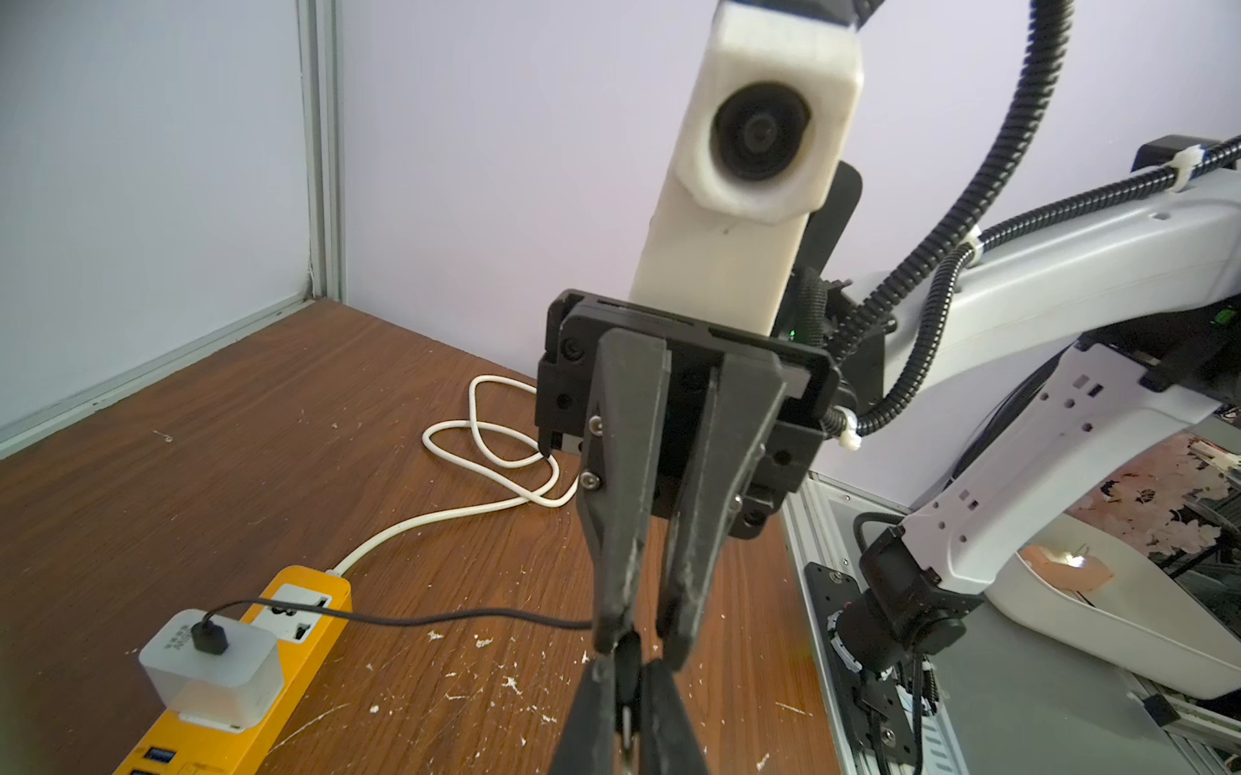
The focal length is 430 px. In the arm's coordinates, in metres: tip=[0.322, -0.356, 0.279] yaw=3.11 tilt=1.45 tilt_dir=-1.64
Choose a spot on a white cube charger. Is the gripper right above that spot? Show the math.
White cube charger: at (226, 687)
Spot straight below the gripper: (622, 667)
Gap right in the image ≈ -0.151 m
Gap up in the image ≈ 0.056 m (as if seen from straight overhead; perspective puts the point's pixel below the landing spot)
Image right, in the arm's axes = (cos(yaw), sin(yaw)) = (cos(3.11), sin(3.11)) = (-1.000, 0.032)
Image up, in the arm's axes = (-sin(yaw), cos(yaw)) = (-0.032, -1.000)
Move = gap right · image right + gap up · image up = -0.151 · (-1.000, 0.032) + 0.056 · (-0.032, -1.000) = (0.149, -0.061) m
New position = tip + move = (0.322, -0.356) + (0.149, -0.061) = (0.471, -0.417) m
Distance to move = √(0.149² + (-0.061)²) = 0.161 m
Lined up (within 0.02 m)? 0.161 ≥ 0.02, so no
